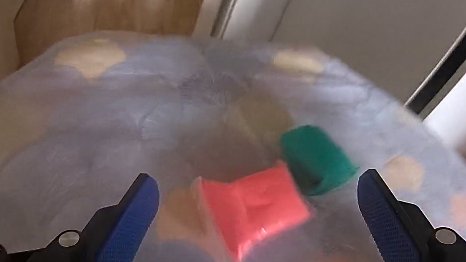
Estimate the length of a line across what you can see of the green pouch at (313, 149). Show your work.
Physical size ≈ 5.3 cm
Opposite edges: (300, 126), (335, 189)
Size in pixels = √((335 − 300)² + (189 − 126)²) = 72 px
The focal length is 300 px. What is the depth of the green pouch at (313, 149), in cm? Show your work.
Depth = focal length × physical size ÷ size in pixels = 300 × 5.3 ÷ 72 = 22.1 cm
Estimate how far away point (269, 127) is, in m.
0.24
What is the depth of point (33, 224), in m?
0.12
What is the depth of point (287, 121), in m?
0.25
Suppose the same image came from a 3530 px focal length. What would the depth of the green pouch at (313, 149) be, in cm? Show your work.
Depth = focal length × physical size ÷ size in pixels = 3530 × 5.3 ÷ 72 = 259.8 cm
